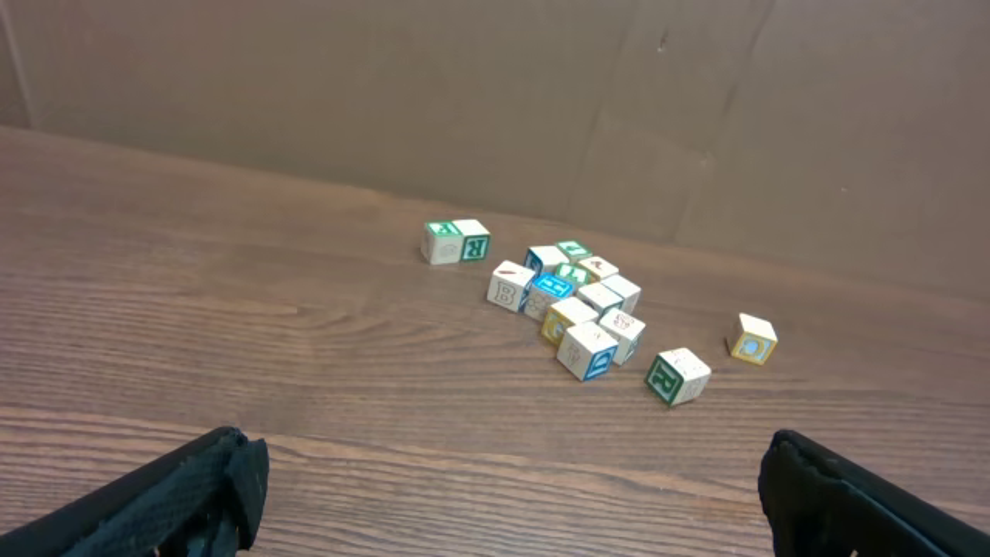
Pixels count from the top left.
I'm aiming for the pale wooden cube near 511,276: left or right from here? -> right
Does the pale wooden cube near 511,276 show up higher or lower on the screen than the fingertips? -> higher
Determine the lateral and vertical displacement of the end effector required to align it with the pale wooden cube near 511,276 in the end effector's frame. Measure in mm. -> 12 to the right, 113 down
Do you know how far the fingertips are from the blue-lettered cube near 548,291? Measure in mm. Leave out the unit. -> 325
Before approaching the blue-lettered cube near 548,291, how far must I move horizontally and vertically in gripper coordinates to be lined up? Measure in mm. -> 43 to the right, 120 down
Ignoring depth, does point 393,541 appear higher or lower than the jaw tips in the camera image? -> lower
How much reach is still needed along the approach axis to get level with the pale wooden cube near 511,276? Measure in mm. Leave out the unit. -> 313
